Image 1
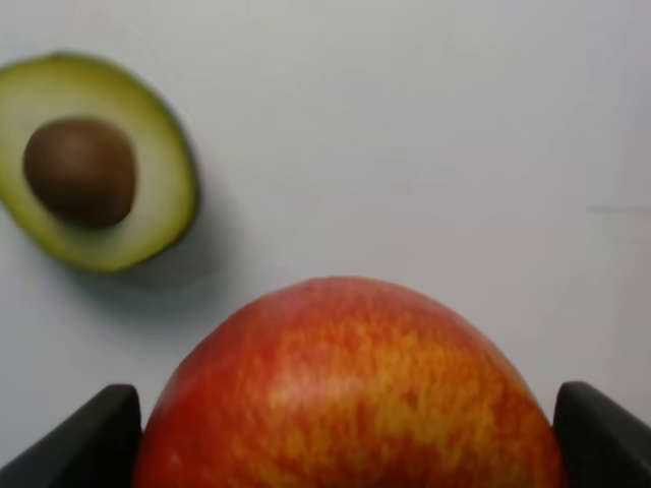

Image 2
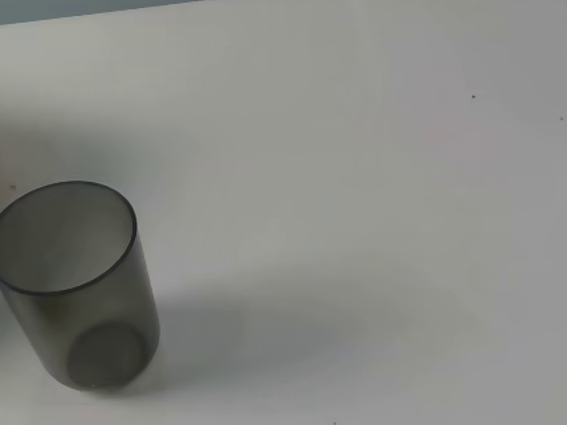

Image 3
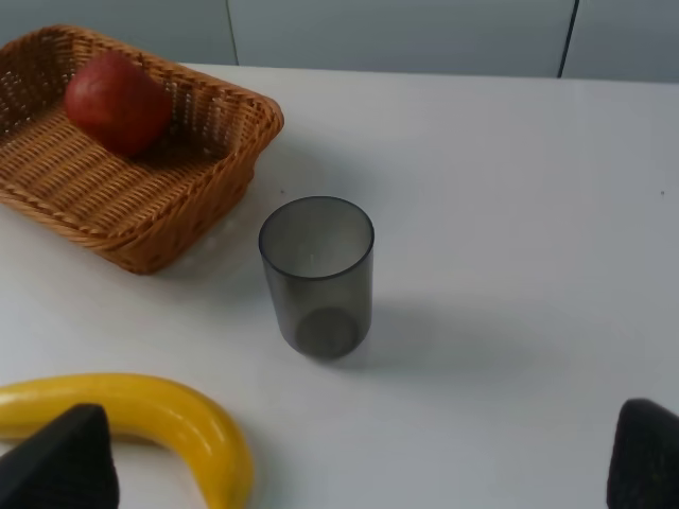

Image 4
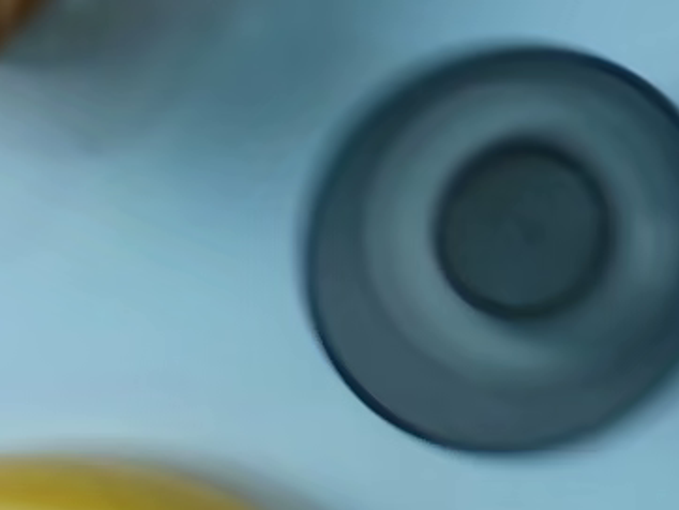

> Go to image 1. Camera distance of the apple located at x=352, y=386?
3.7 inches
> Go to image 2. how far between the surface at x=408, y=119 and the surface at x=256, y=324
7.6 inches
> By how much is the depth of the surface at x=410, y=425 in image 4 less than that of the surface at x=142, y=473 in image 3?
7.2 inches
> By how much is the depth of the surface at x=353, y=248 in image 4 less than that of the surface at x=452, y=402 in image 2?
7.9 inches
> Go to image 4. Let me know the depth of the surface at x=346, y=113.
11.6 inches
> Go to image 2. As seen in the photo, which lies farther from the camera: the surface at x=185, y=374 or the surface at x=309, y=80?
The surface at x=309, y=80
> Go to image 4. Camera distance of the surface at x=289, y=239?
11.8 inches
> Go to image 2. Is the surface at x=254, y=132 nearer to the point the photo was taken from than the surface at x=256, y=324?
Nope
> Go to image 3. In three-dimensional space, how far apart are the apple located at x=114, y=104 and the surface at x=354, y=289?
10.5 inches
